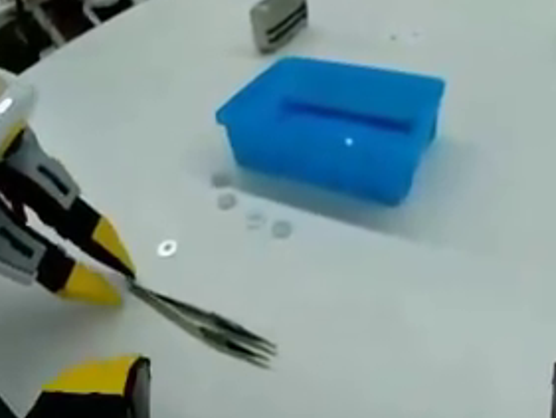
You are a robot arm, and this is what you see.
the spot at pixel 283,387 z distance from camera: 9 in
closer to viewer the spot at pixel 400,117 vs the spot at pixel 444,355: the spot at pixel 444,355
depth of the spot at pixel 533,379: 7 in
sensor-to-spot at pixel 22,387 distance: 9 in
closer: the spot at pixel 216,165 or the spot at pixel 335,238: the spot at pixel 335,238
